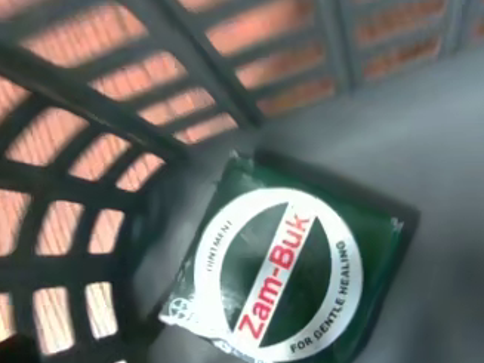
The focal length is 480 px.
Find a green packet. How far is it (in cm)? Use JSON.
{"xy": [304, 237], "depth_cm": 15.9}
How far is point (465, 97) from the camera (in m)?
0.175
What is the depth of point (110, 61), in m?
0.121
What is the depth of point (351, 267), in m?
0.156
